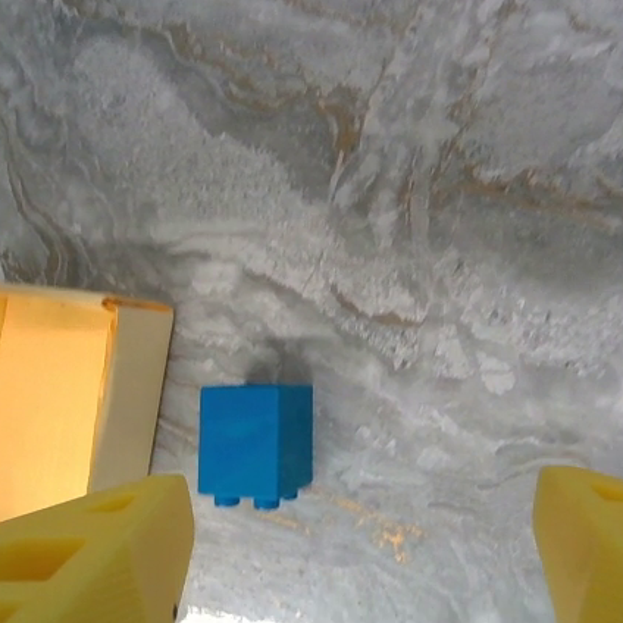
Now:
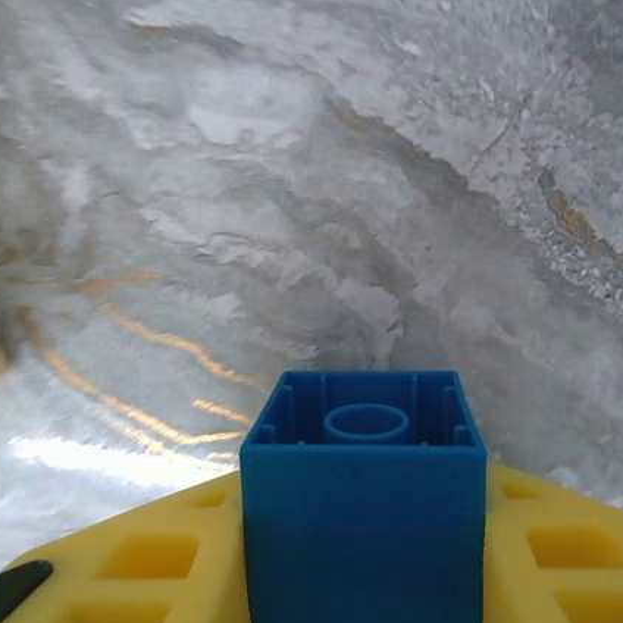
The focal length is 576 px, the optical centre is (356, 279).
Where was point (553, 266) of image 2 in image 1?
[342, 327]
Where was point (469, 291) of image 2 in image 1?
[308, 344]
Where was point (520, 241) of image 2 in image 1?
[327, 317]
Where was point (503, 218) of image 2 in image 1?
[318, 308]
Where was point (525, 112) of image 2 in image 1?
[321, 261]
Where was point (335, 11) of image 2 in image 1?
[244, 235]
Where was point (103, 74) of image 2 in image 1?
[161, 274]
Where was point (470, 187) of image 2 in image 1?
[303, 297]
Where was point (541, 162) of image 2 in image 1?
[330, 281]
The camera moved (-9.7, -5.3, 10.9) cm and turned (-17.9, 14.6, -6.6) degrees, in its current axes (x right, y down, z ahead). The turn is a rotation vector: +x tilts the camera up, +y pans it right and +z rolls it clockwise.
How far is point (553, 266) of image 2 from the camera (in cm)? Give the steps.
Match in image 1: (342, 327)
Lens distortion: small
With the camera's turn undone = (342, 327) rotated by (17.9, -14.6, 6.6) degrees = (193, 131)
Shift in x = 193 − 553 = -360 px
Pixels from centre = 193 − 356 = -163 px
Depth = (focal length × move right − pixels from centre × move ahead) / shift = (576 × (-9.7) − (-163) × 10.9) / (-360) = (-5587.2 − (-1776.7)) / (-360) = -3810.5 / (-360) = 10.6 cm
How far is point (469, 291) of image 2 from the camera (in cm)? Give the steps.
Match in image 1: (308, 344)
Lens distortion: small
With the camera's turn undone = (308, 344) rotated by (17.9, -14.6, 6.6) degrees = (154, 145)
Shift in x = 154 − 469 = -315 px
Pixels from centre = 154 − 356 = -202 px
Depth = (focal length × move right − pixels from centre × move ahead) / shift = (576 × (-9.7) − (-202) × 10.9) / (-315) = (-5587.2 − (-2201.8)) / (-315) = -3385.4 / (-315) = 10.7 cm
